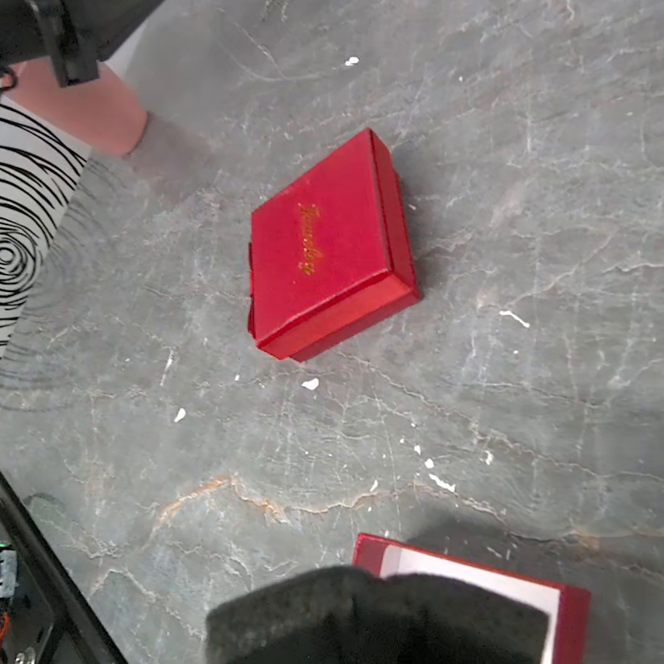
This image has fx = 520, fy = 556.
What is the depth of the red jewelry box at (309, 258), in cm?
27.2
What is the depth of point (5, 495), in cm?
47.8
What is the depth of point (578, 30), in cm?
24.7
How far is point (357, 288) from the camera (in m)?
0.237
